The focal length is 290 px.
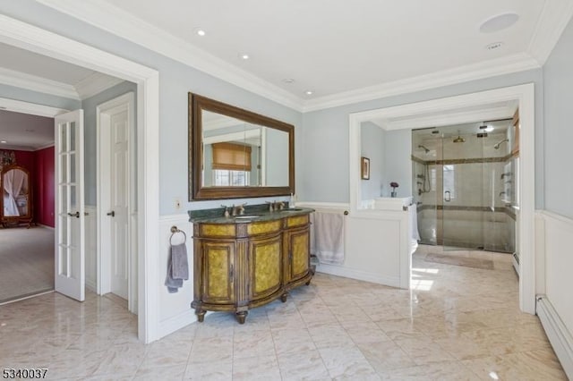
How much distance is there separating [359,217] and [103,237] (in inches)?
125

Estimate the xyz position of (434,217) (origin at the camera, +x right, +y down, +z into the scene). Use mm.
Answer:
(3219, 593, 6297)

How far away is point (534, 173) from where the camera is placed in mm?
2730

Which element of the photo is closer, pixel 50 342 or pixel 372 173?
pixel 50 342

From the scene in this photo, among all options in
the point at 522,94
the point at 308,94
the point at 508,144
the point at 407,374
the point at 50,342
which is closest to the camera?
the point at 407,374

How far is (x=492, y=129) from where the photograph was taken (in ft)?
18.4

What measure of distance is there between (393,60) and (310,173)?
189 cm

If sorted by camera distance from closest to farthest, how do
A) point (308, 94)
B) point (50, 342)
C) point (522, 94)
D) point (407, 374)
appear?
point (407, 374)
point (50, 342)
point (522, 94)
point (308, 94)

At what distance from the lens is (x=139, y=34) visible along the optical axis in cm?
225

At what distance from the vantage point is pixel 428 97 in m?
3.38

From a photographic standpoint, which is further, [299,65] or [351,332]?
[299,65]

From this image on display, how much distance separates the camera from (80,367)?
203cm

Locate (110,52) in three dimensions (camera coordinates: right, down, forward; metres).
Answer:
(-1.27, -1.00, 2.10)

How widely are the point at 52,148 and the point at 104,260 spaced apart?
22.4 ft

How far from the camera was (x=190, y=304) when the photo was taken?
8.76 ft

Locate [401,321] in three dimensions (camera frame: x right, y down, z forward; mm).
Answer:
(1066, 1215, 2686)

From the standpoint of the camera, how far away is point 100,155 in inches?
132

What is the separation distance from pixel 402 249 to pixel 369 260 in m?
0.47

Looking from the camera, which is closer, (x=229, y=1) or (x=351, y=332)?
(x=229, y=1)

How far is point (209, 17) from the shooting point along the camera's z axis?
216 centimetres

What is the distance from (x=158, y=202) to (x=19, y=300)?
2.35 m

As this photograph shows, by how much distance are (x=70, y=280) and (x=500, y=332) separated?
14.4 feet

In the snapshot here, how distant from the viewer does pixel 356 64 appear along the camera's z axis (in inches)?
118
